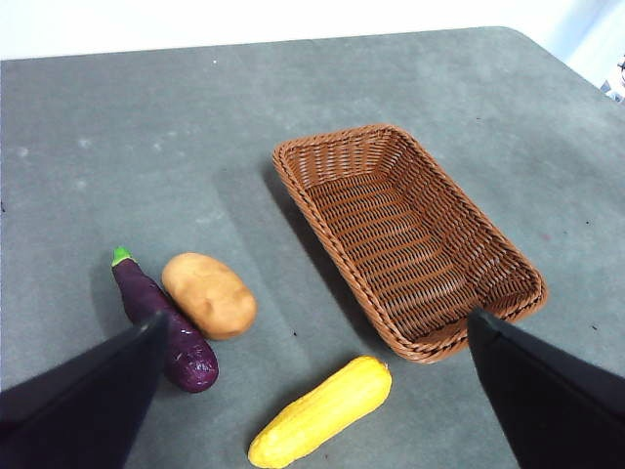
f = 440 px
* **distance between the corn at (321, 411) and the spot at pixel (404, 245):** 23.7 cm
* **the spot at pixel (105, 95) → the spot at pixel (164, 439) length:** 47.1 cm
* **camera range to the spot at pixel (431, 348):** 37.4 cm
